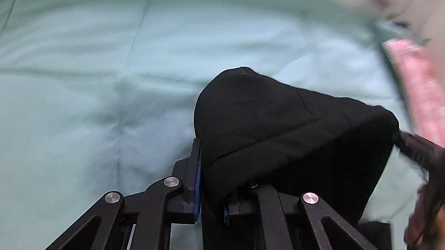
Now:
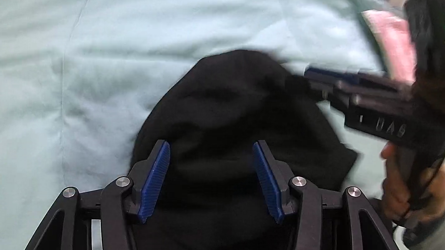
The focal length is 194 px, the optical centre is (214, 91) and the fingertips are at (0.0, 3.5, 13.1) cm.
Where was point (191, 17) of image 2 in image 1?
[228, 53]
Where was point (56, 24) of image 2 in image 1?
[114, 49]
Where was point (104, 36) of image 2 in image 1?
[157, 65]
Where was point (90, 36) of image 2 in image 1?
[145, 64]
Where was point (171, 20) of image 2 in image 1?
[212, 55]
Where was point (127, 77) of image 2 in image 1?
[178, 101]
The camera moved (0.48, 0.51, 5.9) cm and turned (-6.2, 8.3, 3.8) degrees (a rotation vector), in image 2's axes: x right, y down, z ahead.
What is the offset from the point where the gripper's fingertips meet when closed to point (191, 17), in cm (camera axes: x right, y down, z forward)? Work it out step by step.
In image 1: (228, 53)
Lens distortion: too large to triangulate
Estimated depth ≈ 25.3 cm
Right of the camera ≈ -3.2 cm
Down from the camera ≈ -10.2 cm
Offset = (right, down, depth) − fingertips = (-3.2, -10.2, 25.3) − (0.0, 3.5, 13.1) = (-3.2, -13.7, 12.2) cm
Between the fingers? no
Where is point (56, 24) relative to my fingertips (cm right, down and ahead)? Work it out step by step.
In image 1: (114, 49)
Lens distortion: too large to triangulate
Estimated depth ≈ 17.7 cm
Right of the camera ≈ -20.4 cm
Down from the camera ≈ -8.7 cm
Offset = (right, down, depth) − fingertips = (-20.4, -8.7, 17.7) − (0.0, 3.5, 13.1) = (-20.4, -12.2, 4.6) cm
Between the fingers? no
